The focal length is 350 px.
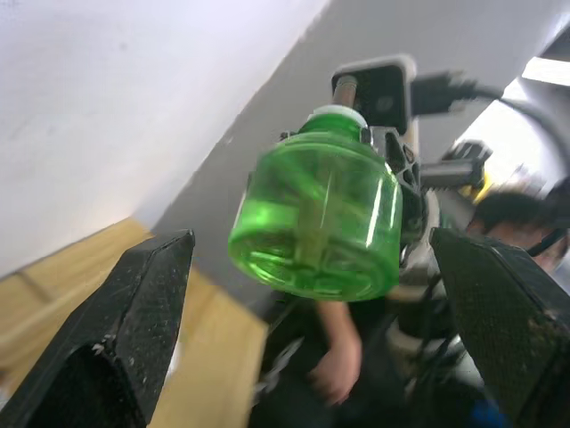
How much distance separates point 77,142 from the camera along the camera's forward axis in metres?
0.28

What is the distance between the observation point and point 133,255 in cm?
8.1

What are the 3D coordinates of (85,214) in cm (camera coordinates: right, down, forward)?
(-22.7, 0.3, 40.5)

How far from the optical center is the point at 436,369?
294 millimetres

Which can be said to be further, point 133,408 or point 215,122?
point 215,122

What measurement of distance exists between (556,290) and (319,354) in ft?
2.83

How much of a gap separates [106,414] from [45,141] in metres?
0.25

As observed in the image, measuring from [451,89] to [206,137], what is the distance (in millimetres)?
501

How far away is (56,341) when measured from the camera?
0.06m

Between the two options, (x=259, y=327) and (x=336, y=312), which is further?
(x=336, y=312)

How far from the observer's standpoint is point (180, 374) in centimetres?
38.9

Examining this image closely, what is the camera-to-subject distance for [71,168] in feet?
0.99

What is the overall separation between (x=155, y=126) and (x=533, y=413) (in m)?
0.40

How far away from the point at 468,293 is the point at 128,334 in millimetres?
76

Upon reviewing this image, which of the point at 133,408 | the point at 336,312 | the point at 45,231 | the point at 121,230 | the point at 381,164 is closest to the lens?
the point at 133,408

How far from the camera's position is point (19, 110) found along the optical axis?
20.7 centimetres

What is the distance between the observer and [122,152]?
37.0 cm

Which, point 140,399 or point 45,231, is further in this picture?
point 45,231

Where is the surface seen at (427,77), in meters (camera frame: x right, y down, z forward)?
(0.079, -0.074, 0.195)

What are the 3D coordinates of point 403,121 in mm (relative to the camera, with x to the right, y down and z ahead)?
(64, -48, 188)

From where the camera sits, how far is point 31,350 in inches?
12.09

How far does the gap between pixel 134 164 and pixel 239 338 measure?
0.28 metres

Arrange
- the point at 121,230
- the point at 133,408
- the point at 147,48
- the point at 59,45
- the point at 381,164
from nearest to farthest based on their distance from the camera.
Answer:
the point at 133,408, the point at 381,164, the point at 59,45, the point at 147,48, the point at 121,230
